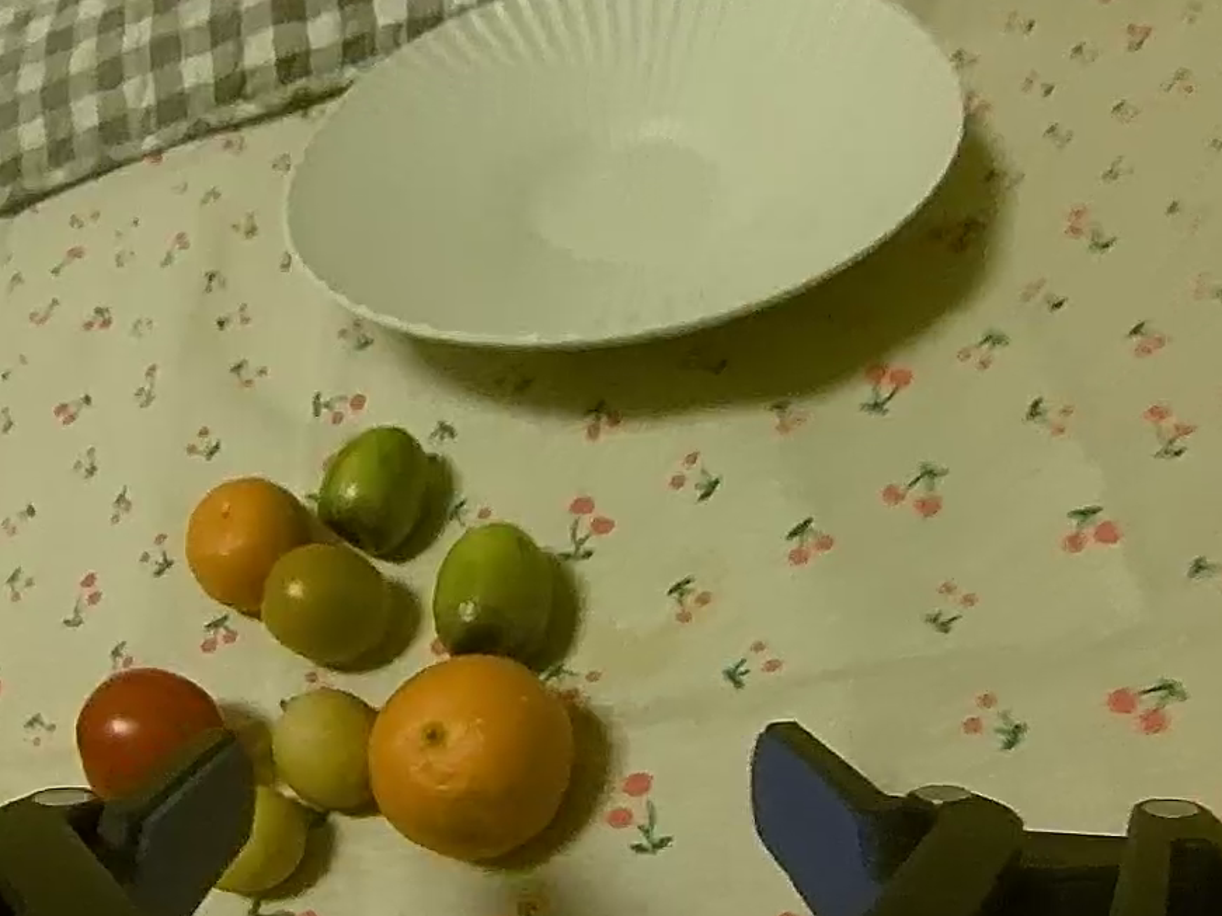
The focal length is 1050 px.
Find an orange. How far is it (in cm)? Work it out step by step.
Pixel: (472, 755)
Edges: (409, 841), (536, 677)
Size in pixels = √((536 - 409)² + (841 - 677)²) = 207 px
True size ≈ 4.2 cm
Depth = focal length × true size / size in pixels = 1050 × 4.2 / 207 = 21.3 cm
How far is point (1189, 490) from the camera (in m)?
0.212
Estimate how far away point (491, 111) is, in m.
0.357
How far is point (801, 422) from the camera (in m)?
0.257
